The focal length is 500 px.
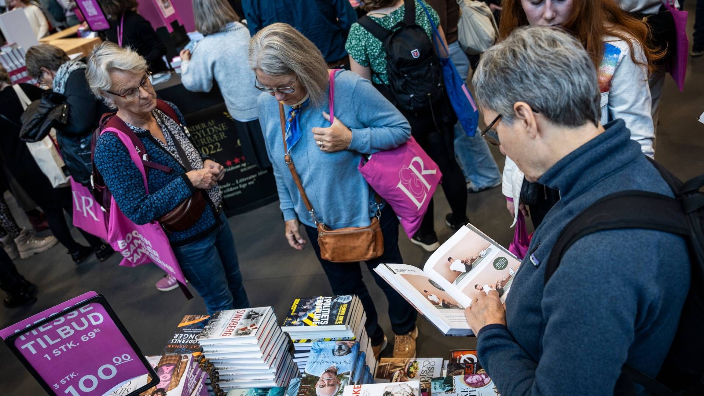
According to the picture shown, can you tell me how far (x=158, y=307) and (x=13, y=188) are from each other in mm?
1891

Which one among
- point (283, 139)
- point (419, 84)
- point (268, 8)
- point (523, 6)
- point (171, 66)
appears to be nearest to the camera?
point (523, 6)

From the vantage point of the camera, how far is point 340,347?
1.87m

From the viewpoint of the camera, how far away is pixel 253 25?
3.50 meters

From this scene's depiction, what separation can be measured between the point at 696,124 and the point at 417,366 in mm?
3490

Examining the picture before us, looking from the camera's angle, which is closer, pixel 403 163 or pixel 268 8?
pixel 403 163

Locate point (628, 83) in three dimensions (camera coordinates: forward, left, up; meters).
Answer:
(1.62, -0.89, 0.37)

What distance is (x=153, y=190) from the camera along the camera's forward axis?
225 centimetres

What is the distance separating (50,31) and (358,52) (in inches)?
277

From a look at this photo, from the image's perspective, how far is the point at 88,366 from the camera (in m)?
1.47

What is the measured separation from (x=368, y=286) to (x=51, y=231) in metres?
3.14

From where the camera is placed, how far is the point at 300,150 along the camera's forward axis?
2.04 m

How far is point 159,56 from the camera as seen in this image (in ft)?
13.8

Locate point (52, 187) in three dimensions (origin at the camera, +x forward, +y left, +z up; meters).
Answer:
(4.12, 2.46, 0.09)

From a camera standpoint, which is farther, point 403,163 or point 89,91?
point 89,91

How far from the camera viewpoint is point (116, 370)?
153 cm

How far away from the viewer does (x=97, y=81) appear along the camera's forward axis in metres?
2.12

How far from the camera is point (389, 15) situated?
2648 millimetres

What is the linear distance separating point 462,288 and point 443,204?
8.60 ft

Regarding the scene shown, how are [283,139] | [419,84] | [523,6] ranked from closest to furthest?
[523,6], [283,139], [419,84]

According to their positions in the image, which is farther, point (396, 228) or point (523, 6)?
point (396, 228)

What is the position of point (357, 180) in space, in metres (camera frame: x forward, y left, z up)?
(2.12, -0.02, 0.07)

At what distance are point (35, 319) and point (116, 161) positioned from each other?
2.91 feet
